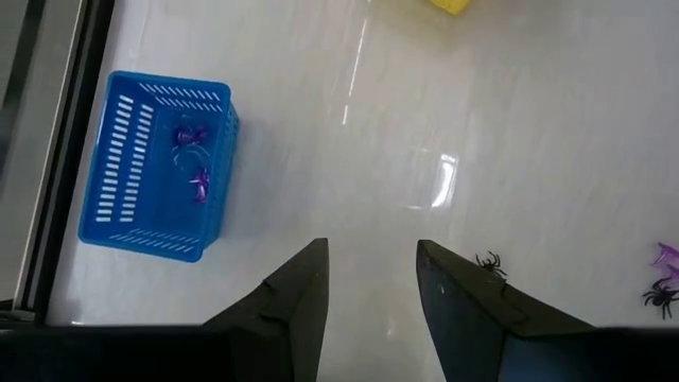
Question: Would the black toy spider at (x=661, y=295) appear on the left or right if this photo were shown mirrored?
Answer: left

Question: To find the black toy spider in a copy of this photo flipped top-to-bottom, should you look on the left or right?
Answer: right

